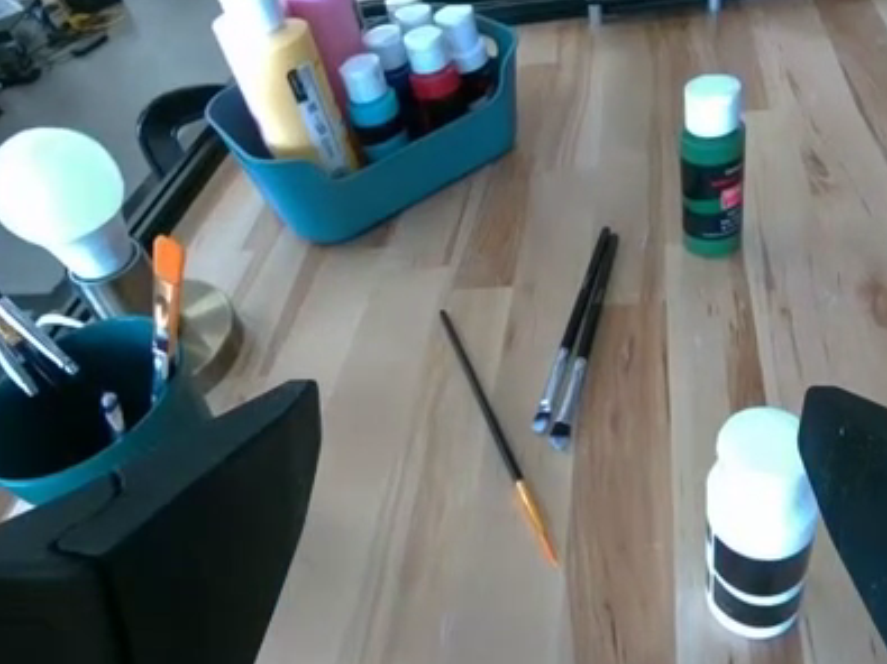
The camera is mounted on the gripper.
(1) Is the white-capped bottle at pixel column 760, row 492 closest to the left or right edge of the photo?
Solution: right
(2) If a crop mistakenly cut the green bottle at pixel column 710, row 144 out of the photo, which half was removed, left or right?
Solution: right
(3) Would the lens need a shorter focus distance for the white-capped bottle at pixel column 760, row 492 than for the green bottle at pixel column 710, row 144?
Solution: yes
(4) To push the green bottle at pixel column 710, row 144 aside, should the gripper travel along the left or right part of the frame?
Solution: right
